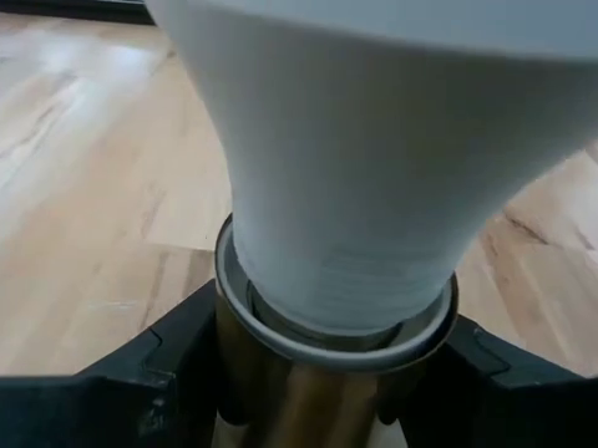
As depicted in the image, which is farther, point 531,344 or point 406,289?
point 531,344

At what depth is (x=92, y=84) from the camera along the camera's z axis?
28.7 centimetres

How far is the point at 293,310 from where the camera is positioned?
63 millimetres

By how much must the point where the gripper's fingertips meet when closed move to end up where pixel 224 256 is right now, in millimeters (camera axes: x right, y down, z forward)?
(-15, -14, -39)

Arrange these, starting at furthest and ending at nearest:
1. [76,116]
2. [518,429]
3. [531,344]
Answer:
[76,116]
[531,344]
[518,429]

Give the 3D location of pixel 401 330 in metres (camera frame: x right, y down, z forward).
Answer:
(0.017, 0.018, 0.067)

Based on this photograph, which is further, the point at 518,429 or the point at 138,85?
the point at 138,85

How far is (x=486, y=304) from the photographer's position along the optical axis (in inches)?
6.59

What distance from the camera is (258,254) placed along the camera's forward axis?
61 mm

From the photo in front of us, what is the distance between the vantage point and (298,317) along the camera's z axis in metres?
0.064

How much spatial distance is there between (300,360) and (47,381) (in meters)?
0.037

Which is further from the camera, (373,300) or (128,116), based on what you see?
(128,116)

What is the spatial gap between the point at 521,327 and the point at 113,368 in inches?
6.07

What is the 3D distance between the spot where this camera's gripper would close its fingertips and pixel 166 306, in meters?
0.067

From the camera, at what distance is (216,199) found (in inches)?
7.86

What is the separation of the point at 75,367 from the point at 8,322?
0.034 m

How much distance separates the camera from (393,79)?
0.126 ft

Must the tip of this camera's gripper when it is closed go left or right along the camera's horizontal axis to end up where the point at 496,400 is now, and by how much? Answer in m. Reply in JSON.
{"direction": "right", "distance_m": 0.026}

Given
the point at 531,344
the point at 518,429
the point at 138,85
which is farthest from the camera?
the point at 138,85

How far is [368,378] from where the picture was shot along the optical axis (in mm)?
64

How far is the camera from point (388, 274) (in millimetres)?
58

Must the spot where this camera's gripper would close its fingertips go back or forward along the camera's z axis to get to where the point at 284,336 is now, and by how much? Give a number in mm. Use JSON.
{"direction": "back", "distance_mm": 46}

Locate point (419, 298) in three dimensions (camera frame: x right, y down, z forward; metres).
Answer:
(0.019, 0.012, 0.065)

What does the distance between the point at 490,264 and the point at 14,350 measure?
0.631 feet

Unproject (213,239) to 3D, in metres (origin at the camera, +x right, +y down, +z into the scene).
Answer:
(-0.038, 0.007, 0.179)

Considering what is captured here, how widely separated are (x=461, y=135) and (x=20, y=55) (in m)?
0.393
